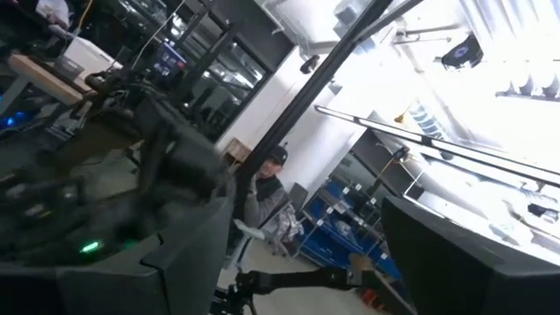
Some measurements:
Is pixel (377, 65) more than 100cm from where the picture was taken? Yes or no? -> Yes
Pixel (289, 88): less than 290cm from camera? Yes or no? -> No
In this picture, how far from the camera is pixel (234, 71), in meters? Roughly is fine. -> The depth is 5.36m.
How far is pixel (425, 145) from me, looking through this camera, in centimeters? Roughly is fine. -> I'd estimate 310cm.
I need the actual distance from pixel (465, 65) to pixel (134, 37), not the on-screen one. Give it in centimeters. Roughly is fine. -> Around 441cm, point to point.
